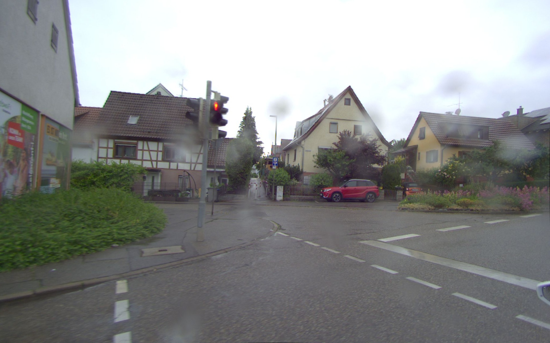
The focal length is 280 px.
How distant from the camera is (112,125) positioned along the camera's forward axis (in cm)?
2374

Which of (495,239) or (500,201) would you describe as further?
(500,201)

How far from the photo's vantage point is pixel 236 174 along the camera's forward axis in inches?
814

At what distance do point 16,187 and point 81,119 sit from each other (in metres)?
20.9

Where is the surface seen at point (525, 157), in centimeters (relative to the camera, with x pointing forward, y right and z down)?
(2409, 2121, -130)

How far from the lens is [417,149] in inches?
1188

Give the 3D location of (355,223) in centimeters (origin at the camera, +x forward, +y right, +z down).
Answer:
(932, 260, 160)

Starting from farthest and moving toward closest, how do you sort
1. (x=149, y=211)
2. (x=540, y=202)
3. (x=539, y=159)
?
1. (x=539, y=159)
2. (x=540, y=202)
3. (x=149, y=211)

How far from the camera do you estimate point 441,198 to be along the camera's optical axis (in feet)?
43.8

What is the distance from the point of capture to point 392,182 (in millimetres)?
23500

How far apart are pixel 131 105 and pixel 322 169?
18.2 metres

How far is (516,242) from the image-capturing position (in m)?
6.72

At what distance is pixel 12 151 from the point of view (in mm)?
7357

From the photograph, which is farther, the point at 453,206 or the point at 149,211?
the point at 453,206

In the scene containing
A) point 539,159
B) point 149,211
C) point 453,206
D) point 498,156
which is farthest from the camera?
point 498,156

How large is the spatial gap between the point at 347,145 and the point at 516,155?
13495 millimetres

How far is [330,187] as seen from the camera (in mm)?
19777

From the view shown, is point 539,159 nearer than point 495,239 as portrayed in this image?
No

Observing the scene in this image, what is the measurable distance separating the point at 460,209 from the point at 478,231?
5.49m

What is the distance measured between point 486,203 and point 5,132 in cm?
1753

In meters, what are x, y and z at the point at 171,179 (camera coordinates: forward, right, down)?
(23.89, -8.98, 0.48)

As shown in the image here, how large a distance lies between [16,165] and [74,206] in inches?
126

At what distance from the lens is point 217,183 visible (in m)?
21.4
